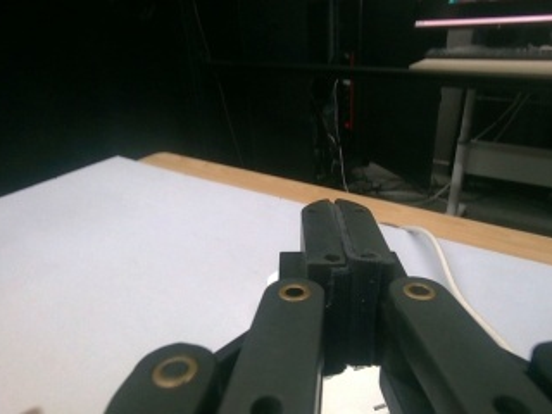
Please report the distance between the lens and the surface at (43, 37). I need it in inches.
about 42.5 in

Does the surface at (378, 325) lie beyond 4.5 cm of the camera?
yes

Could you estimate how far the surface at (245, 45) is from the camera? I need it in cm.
about 151.9 cm

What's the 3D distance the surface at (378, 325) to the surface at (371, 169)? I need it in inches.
about 94.6 in

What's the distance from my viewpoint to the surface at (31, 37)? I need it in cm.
about 105.2 cm

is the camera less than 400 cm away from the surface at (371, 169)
yes

